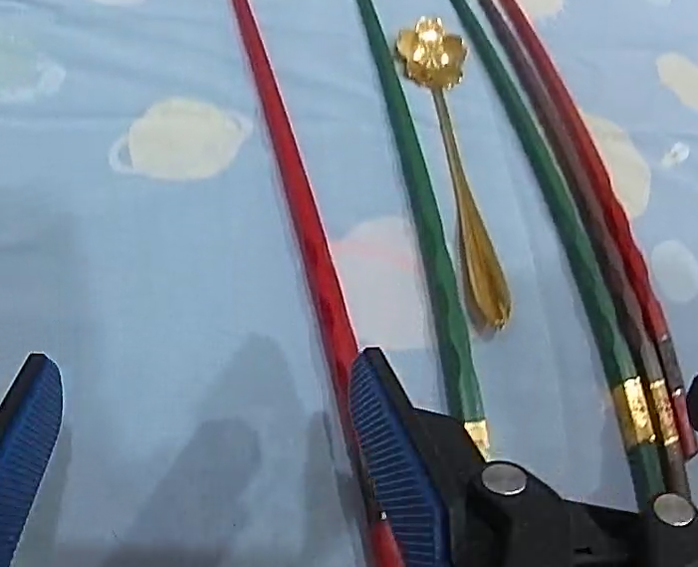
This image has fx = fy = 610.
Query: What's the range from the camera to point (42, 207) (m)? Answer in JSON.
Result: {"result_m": 0.163}
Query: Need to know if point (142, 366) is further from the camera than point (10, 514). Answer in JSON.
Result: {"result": true}
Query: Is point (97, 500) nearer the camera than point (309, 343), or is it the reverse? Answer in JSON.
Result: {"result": "point (97, 500)"}
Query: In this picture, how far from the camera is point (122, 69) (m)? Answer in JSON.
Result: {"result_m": 0.192}
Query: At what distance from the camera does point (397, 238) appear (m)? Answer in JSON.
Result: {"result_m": 0.182}
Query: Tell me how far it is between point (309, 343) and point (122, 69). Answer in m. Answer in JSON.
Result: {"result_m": 0.116}
